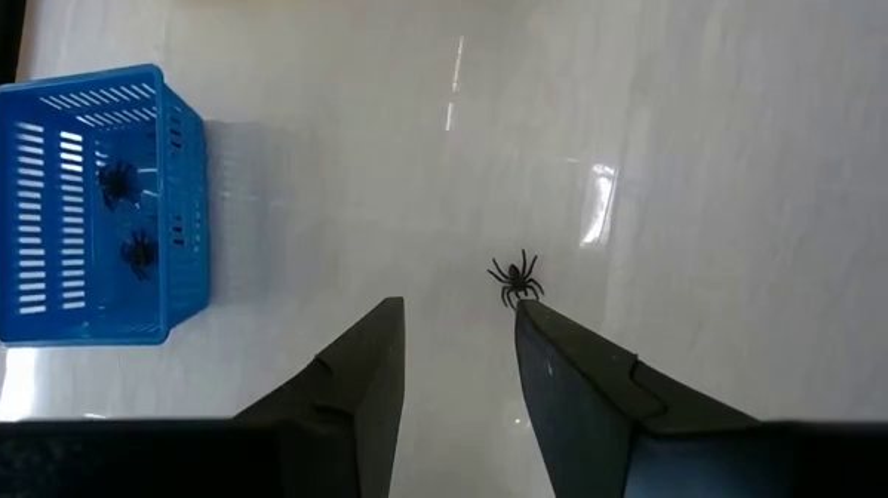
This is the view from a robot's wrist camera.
In the picture, would the blue basket at (98,143) be moved right or left to get to the small black plastic spider at (518,280)? right
Hey, if I nudge the gripper 5 in forward, are the fingertips going to end up past the blue basket at (98,143)? no
